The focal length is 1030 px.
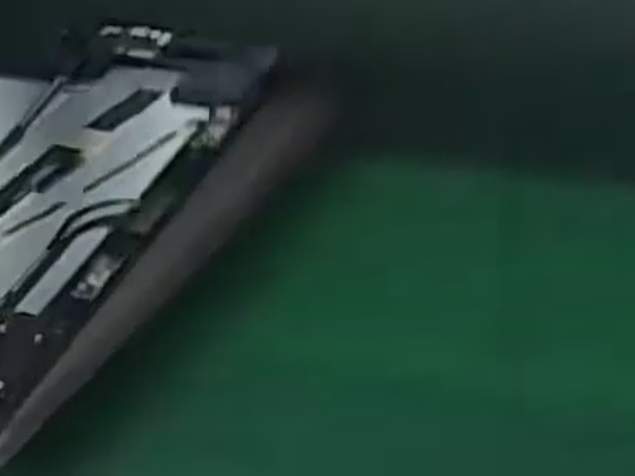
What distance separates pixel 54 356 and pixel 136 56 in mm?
181

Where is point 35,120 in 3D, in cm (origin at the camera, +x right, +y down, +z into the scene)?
(-11.7, -4.8, 42.1)

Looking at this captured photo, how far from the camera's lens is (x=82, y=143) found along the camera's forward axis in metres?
0.408

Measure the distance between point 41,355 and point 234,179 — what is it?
4.16 inches

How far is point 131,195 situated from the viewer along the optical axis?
0.378 meters

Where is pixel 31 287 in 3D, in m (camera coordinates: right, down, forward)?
(-0.098, 0.017, 0.344)

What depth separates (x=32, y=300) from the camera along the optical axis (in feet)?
1.109

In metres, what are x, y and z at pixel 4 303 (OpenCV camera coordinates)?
(-0.106, 0.022, 0.339)

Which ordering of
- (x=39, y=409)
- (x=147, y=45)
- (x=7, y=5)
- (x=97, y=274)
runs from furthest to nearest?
(x=7, y=5)
(x=147, y=45)
(x=97, y=274)
(x=39, y=409)

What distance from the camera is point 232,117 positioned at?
0.412 meters

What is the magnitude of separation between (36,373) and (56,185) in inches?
3.88

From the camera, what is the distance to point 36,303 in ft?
1.106

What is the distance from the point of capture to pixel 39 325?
329 mm

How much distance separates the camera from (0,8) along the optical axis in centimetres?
74.7

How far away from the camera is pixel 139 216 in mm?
368

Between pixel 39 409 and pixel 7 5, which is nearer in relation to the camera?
pixel 39 409

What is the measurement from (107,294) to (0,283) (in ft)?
0.127

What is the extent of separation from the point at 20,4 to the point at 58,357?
0.496 m

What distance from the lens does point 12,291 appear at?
344 millimetres

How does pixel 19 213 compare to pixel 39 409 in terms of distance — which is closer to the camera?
pixel 39 409

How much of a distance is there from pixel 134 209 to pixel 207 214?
0.027 meters

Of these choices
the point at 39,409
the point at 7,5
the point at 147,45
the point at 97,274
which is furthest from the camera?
the point at 7,5

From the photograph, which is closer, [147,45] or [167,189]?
[167,189]
